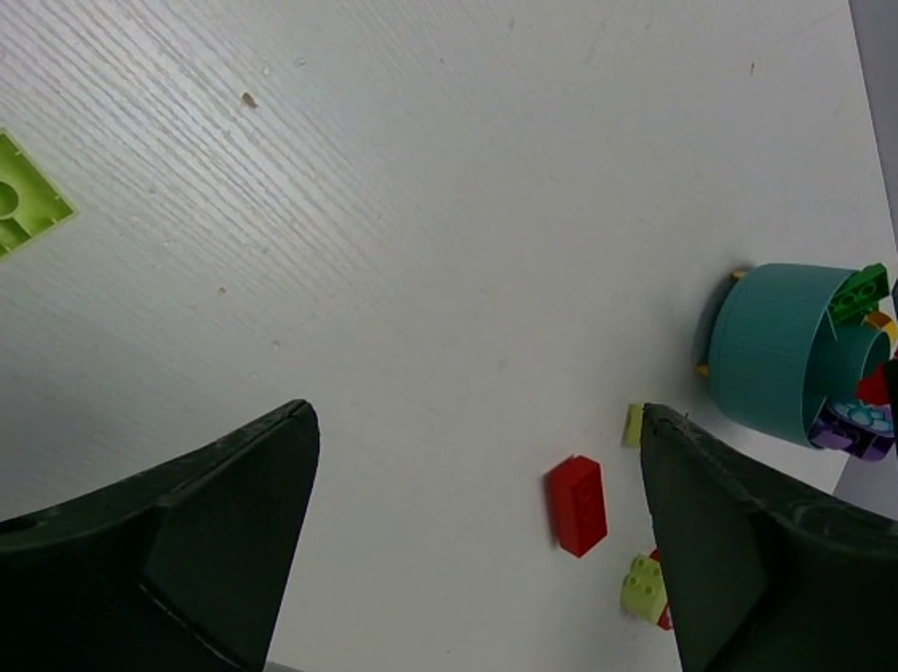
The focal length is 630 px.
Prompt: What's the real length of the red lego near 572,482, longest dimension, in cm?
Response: It's 6.9 cm long.

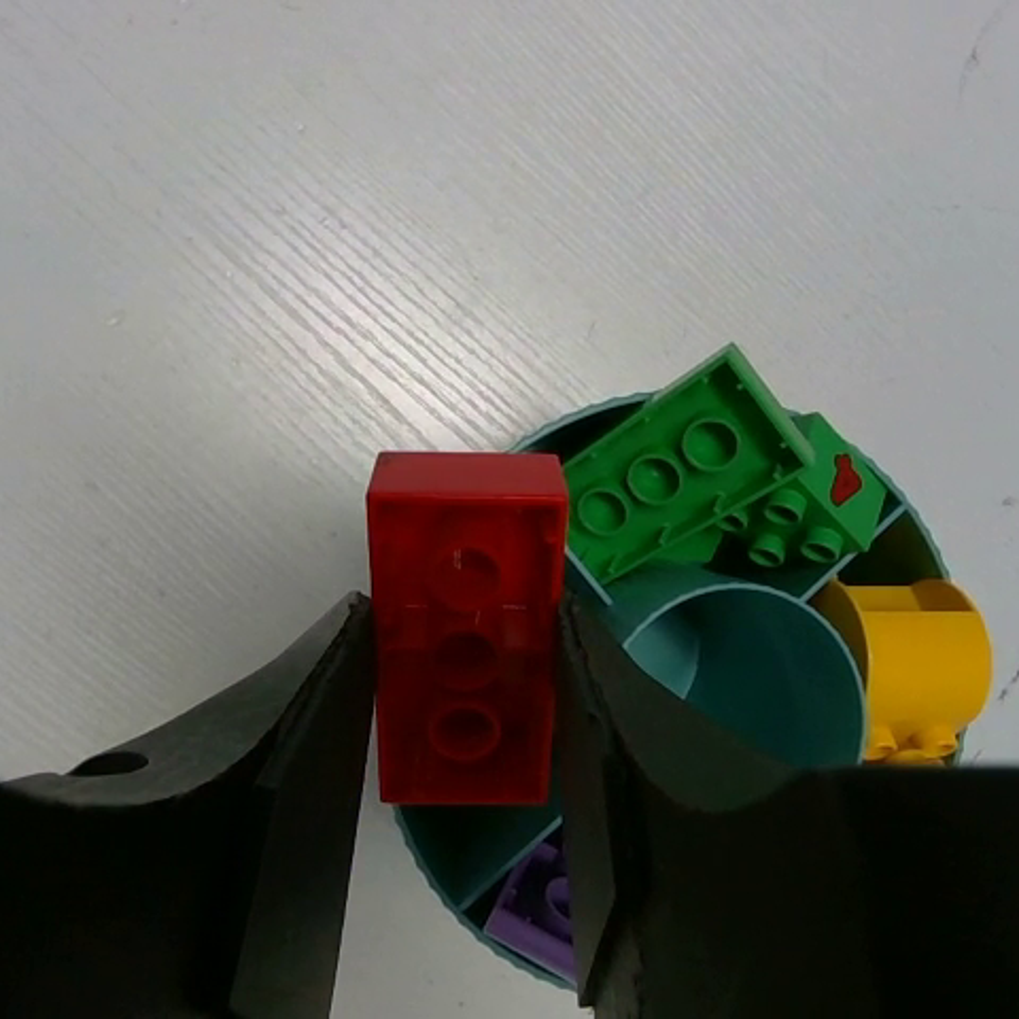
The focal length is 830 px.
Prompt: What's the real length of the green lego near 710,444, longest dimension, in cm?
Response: It's 5.9 cm long.

